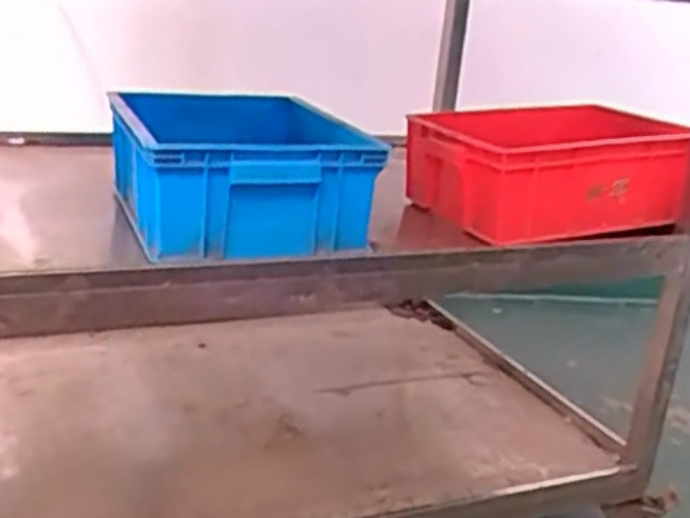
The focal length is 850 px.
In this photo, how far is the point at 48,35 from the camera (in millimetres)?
1759

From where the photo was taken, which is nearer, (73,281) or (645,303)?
(73,281)

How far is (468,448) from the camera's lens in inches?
59.83

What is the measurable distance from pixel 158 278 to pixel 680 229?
79.9 cm

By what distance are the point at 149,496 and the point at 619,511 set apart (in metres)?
0.809

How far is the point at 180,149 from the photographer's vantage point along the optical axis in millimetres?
1015

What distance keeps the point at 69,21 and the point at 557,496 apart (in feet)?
4.390

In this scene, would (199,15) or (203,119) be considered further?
(199,15)

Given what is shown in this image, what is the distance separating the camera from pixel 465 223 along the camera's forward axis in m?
1.329

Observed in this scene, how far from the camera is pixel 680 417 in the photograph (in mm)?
1916

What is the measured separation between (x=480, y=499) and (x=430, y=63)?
1.066 metres

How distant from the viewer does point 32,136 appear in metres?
1.664

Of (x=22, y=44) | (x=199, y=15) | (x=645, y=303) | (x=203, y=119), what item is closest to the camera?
(x=203, y=119)

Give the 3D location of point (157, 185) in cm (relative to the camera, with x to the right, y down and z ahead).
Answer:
(-22.7, -8.9, 102.9)

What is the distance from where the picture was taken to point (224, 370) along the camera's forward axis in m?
1.706

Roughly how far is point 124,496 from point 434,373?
0.752 metres

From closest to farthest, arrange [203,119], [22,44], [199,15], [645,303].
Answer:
[203,119], [22,44], [199,15], [645,303]

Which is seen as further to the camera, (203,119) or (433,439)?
(433,439)

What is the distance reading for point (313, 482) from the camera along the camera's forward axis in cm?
137.6

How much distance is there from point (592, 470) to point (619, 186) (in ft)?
1.660

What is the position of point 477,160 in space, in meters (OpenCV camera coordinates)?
(0.195, -0.145, 1.258)

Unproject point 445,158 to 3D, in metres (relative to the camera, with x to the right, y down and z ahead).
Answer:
(0.158, -0.158, 1.351)

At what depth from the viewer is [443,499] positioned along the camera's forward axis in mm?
1337
